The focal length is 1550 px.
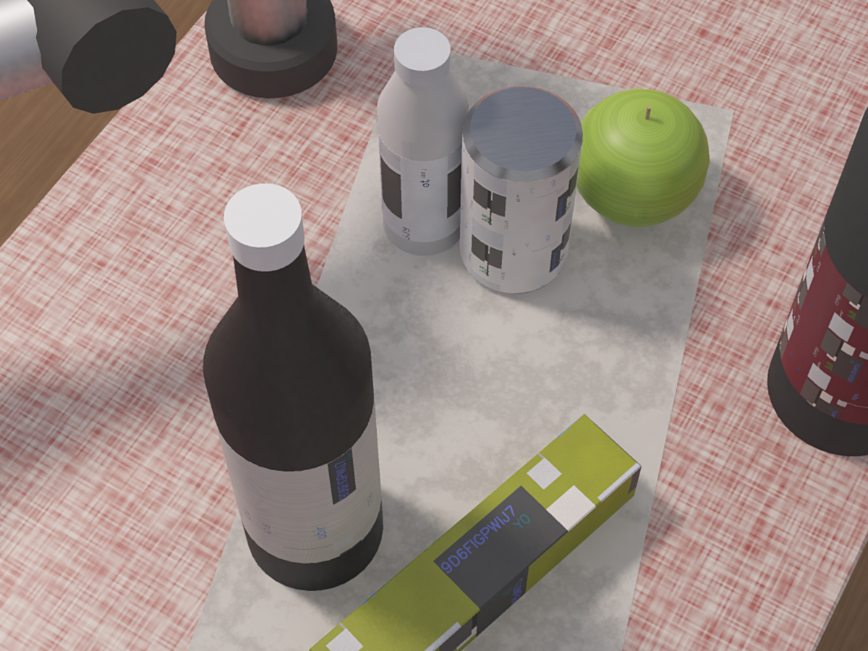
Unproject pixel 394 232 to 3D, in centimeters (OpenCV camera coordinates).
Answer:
(-2.4, -5.6, 94.3)

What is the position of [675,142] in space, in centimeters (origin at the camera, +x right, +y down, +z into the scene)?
(14.1, -10.6, 90.6)

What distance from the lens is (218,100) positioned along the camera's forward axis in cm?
101.5

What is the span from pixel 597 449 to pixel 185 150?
0.342 m

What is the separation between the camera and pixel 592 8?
1.055 m

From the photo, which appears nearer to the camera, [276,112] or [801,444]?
[801,444]

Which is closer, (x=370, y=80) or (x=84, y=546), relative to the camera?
(x=84, y=546)

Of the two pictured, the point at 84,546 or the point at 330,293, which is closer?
the point at 84,546

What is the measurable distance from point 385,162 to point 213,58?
0.604 ft

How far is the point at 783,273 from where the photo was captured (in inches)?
37.25

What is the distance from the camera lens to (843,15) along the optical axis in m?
1.052

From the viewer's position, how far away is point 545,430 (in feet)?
2.923

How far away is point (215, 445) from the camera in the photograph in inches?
34.91

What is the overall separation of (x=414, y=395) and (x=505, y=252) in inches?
3.86

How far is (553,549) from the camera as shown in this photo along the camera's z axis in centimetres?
82.0

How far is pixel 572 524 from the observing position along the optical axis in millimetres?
818

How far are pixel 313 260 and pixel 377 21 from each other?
0.196 metres
